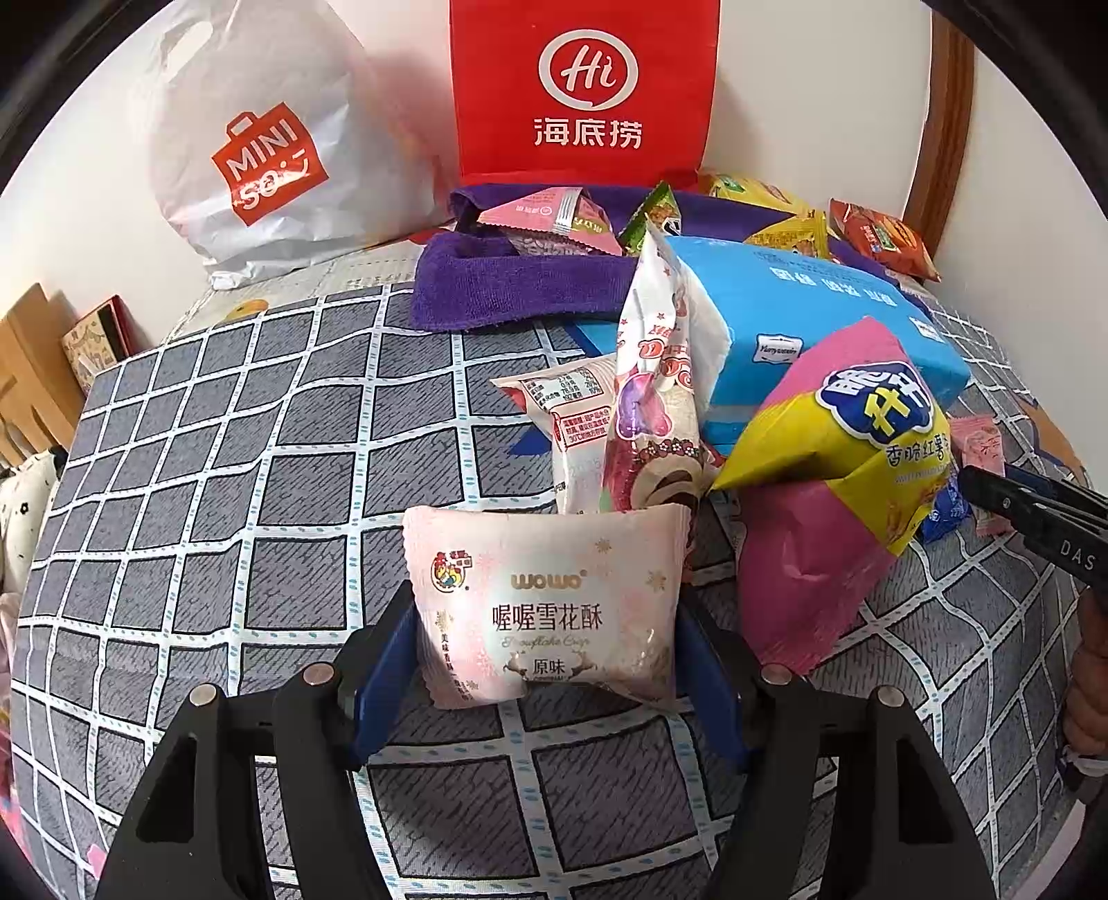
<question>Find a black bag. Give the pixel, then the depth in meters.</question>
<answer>There isn't a black bag in this view.</answer>
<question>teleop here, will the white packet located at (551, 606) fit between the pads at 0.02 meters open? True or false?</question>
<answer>false</answer>
